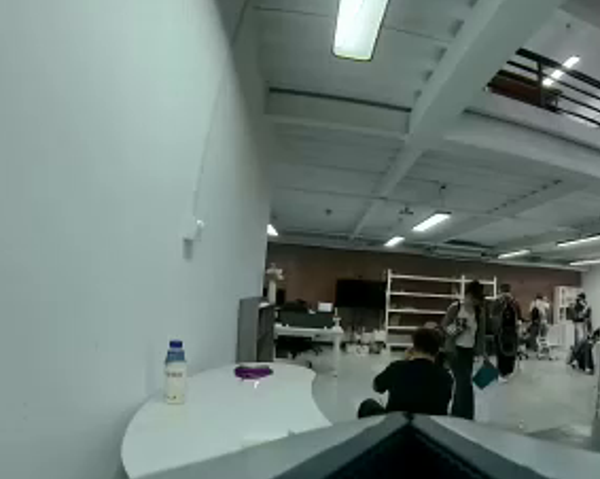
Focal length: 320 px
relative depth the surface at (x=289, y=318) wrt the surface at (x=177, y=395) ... 4.17m.
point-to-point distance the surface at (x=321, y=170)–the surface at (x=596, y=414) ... 4.46m.
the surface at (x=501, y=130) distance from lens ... 2.21m.
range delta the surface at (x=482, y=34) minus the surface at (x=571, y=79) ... -1.32m.
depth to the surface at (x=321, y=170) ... 3.98m.
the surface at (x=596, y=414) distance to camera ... 2.25m.
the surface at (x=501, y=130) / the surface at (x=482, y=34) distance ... 1.29m.
